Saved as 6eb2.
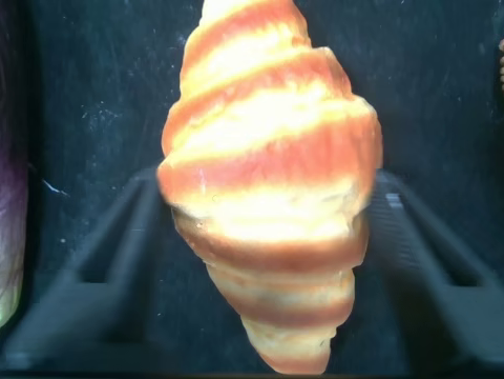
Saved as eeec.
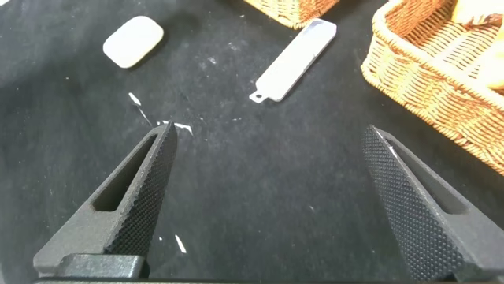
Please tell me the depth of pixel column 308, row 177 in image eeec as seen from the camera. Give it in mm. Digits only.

256

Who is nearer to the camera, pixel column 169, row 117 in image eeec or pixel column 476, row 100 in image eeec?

pixel column 476, row 100 in image eeec

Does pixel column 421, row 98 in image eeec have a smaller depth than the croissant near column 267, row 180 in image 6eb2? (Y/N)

N.

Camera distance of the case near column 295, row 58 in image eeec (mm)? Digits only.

314

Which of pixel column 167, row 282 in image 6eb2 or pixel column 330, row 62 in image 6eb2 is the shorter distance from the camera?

pixel column 330, row 62 in image 6eb2

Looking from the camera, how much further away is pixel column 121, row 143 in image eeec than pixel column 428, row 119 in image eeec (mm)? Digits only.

77

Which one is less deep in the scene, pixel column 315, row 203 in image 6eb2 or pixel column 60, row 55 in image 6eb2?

pixel column 315, row 203 in image 6eb2

